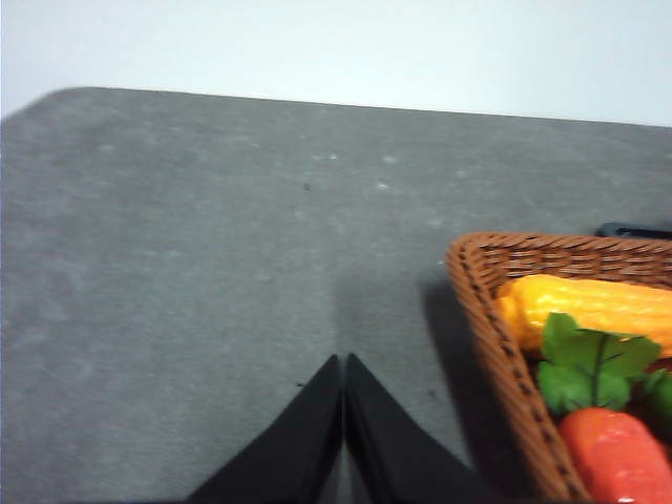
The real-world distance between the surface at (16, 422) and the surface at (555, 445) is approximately 24.5 centimeters.
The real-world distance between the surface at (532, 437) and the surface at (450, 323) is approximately 15.1 centimeters.
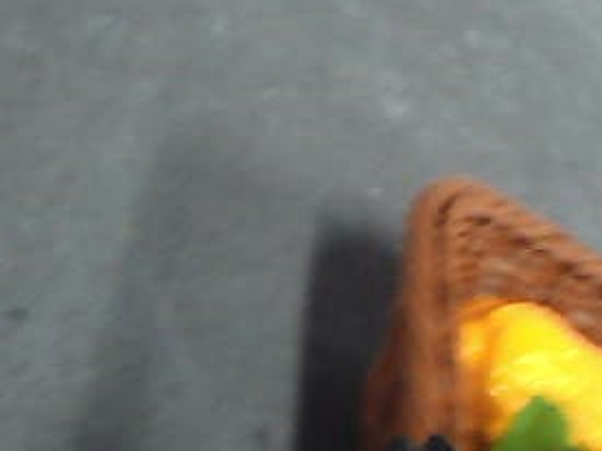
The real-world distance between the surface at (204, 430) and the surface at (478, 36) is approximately 35.1 centimeters.
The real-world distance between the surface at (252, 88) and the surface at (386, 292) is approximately 9.8 centimeters.
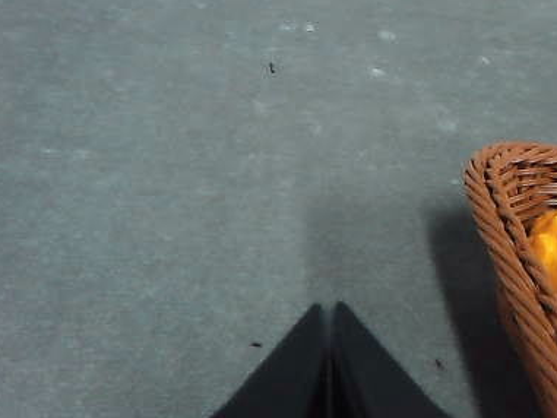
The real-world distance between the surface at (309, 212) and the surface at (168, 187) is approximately 7.4 centimeters.
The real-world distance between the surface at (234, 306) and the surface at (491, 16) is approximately 45.1 centimeters.
